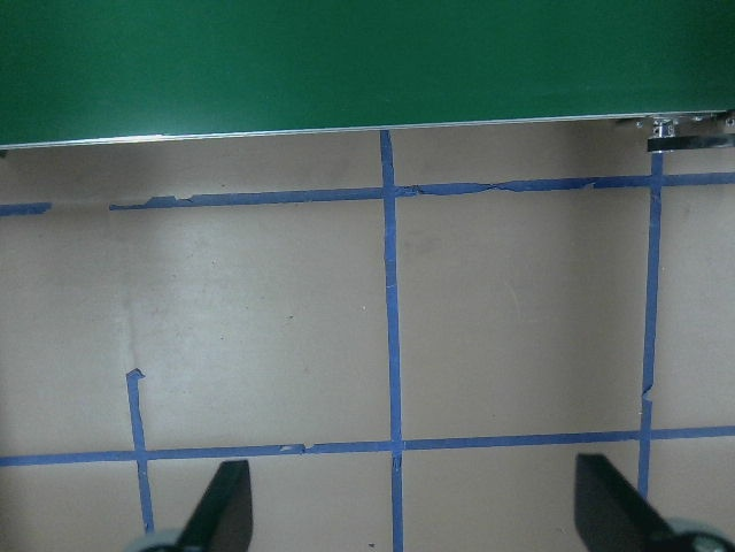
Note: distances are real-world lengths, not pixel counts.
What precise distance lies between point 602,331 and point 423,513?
0.248 m

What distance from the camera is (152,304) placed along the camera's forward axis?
0.491 meters

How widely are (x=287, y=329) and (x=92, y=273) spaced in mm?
185

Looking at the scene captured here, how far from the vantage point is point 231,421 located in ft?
1.672

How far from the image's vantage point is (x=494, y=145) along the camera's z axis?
1.542ft

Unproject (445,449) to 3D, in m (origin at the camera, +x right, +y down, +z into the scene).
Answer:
(0.071, 0.168, 0.515)

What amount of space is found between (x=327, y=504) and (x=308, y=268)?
0.235 metres

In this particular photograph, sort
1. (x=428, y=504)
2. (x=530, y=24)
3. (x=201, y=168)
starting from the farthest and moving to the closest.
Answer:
1. (x=428, y=504)
2. (x=201, y=168)
3. (x=530, y=24)

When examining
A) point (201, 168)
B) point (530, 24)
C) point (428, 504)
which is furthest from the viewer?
point (428, 504)

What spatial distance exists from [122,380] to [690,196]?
55.2cm

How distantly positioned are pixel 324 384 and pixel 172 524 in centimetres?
21.1

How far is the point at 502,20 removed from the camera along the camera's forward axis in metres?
0.388

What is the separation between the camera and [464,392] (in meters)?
0.506

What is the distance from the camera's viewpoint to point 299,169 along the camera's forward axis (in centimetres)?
47.2

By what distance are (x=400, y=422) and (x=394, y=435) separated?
0.014 m

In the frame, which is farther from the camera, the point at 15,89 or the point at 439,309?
the point at 439,309

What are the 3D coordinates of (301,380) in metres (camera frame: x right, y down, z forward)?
(-0.067, 0.099, 0.503)

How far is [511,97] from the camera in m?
0.394

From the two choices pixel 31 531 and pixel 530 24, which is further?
pixel 31 531

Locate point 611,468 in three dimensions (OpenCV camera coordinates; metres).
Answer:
(0.061, 0.049, 0.134)

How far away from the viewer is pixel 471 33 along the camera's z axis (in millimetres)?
389

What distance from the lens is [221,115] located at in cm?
39.4
